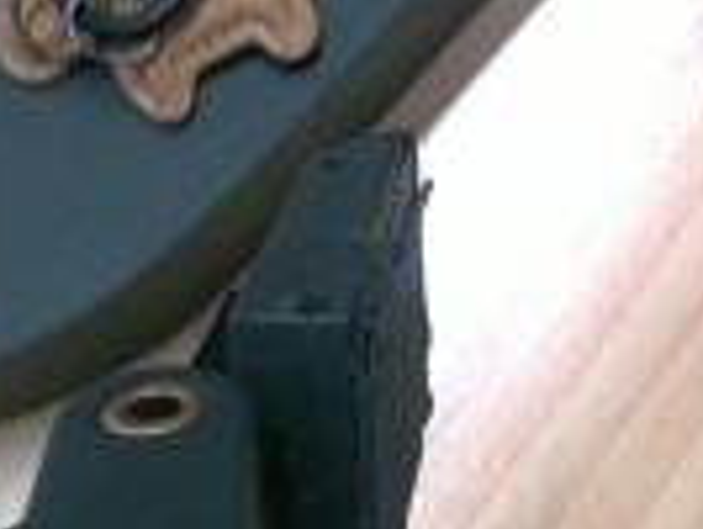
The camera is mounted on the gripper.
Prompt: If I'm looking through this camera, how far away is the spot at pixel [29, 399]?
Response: 7.5 in.

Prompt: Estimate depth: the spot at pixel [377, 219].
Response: 3.7 in.

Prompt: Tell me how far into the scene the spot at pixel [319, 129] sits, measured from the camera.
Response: 7.3 in.

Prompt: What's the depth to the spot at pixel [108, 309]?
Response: 6.8 in.

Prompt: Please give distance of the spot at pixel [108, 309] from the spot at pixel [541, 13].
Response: 3.8 in.

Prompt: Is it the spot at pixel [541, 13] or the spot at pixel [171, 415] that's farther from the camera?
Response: The spot at pixel [541, 13].

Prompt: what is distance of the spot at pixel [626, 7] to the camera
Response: 8.3 in.

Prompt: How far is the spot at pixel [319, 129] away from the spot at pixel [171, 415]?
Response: 4.4 in.

